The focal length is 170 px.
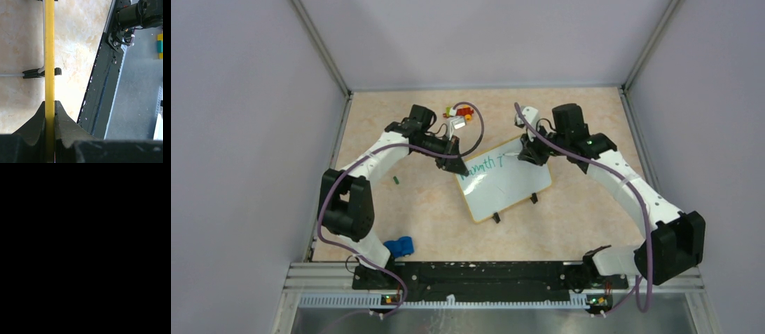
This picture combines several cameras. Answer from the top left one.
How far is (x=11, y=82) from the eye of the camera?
27.2 centimetres

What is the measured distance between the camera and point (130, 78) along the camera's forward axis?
2.030ft

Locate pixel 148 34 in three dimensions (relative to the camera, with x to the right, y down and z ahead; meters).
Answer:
(0.266, -0.190, 0.750)

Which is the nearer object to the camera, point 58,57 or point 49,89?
point 49,89

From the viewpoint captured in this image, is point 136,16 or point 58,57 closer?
point 58,57

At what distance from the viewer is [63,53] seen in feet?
1.217

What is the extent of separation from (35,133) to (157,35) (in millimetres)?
861

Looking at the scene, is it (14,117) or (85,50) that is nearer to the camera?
(14,117)

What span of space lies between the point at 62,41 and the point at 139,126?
0.474m

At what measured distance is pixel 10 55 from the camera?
27.0cm

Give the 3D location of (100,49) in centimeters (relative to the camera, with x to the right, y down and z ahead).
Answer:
(4.8, -8.7, 47.7)

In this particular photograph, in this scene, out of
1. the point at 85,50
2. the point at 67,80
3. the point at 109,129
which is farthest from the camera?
the point at 109,129

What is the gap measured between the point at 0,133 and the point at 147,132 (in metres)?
0.634

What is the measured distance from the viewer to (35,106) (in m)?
0.312

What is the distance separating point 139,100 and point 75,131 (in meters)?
0.630

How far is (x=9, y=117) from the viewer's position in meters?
0.269

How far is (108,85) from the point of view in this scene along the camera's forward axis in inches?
19.78

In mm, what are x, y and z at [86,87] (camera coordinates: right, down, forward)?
(10, 14, 432)

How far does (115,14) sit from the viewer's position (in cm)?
52.4

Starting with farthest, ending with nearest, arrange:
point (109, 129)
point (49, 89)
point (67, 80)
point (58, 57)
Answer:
1. point (109, 129)
2. point (67, 80)
3. point (58, 57)
4. point (49, 89)

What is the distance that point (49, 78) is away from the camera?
0.334 ft

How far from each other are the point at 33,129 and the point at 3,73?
21.0cm

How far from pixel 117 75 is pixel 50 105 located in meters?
0.457
